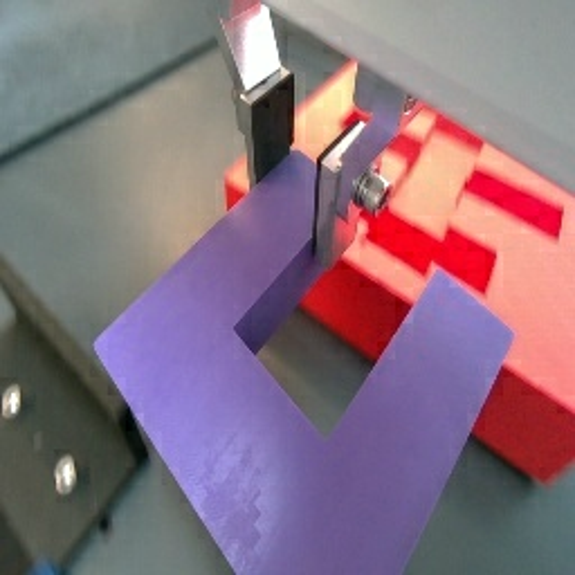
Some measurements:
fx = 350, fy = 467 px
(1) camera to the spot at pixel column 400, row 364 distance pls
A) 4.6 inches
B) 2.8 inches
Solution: A
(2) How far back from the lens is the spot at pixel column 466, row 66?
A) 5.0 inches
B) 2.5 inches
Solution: B
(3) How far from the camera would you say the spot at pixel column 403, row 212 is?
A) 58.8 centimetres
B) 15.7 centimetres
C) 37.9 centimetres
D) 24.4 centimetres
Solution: D
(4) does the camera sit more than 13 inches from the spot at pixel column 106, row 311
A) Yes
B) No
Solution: B
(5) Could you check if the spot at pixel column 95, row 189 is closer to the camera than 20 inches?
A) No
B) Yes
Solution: B
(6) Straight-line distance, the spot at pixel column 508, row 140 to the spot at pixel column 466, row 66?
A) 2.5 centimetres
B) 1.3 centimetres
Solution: B
